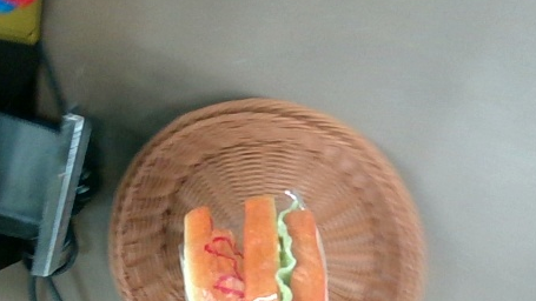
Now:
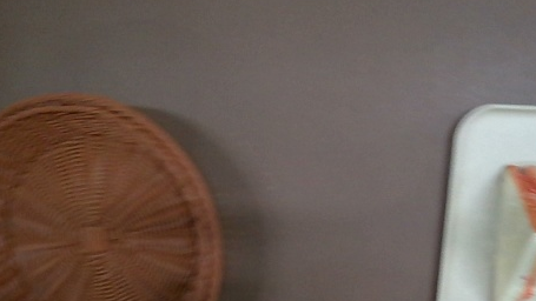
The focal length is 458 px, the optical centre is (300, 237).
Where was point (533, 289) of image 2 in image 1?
out of view
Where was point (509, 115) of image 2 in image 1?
out of view
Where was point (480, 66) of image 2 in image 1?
out of view
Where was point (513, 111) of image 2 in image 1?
out of view
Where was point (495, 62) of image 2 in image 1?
out of view
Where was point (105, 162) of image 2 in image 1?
[311, 184]
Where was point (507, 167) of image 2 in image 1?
out of view
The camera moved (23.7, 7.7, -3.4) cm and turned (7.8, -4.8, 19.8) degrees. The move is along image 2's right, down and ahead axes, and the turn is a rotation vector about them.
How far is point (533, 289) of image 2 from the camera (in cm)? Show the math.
Same point in image 1: out of view, so can't triangulate
Estimated depth ≈ 40.1 cm
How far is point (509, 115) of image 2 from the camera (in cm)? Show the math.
Same point in image 1: out of view, so can't triangulate
Estimated depth ≈ 42.3 cm
